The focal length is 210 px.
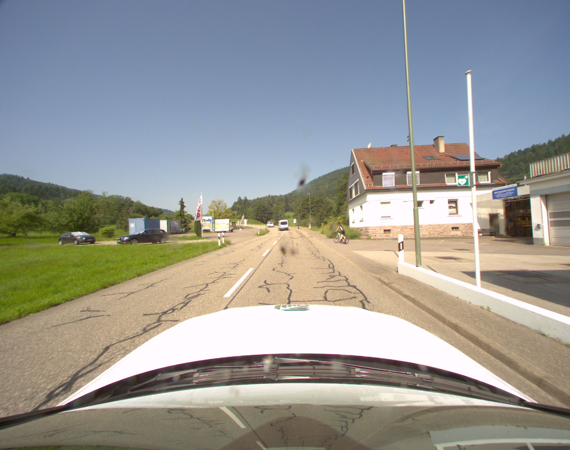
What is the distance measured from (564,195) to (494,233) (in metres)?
9.98

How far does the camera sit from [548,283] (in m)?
5.28

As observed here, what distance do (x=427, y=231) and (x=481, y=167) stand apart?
794cm

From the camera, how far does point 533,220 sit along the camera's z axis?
13.3 m

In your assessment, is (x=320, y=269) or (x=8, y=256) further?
(x=8, y=256)

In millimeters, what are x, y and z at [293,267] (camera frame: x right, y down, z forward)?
(169, 1504, 7442)

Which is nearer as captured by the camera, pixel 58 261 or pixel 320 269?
pixel 320 269

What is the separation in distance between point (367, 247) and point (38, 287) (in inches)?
578

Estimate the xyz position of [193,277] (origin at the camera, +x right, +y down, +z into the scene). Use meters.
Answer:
(-2.97, 1.64, 6.61)

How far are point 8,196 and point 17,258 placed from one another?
2986cm

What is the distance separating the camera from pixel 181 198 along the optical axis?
2050 inches

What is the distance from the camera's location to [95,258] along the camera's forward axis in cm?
1206

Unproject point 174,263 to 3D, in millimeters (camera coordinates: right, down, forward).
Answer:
(-5198, 1770, 9673)

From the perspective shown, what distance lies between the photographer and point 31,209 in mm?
32195

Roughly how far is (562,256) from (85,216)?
203ft

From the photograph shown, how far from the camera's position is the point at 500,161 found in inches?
806

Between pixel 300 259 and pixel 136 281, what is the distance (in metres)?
5.79

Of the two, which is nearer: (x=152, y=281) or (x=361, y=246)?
(x=152, y=281)

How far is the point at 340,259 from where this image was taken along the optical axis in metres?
8.93

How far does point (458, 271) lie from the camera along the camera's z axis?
650 cm

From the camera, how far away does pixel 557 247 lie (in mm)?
11449

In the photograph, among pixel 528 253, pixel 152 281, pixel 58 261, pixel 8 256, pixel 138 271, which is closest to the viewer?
pixel 152 281

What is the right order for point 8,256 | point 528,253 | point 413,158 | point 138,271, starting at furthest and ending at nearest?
point 8,256, point 528,253, point 138,271, point 413,158
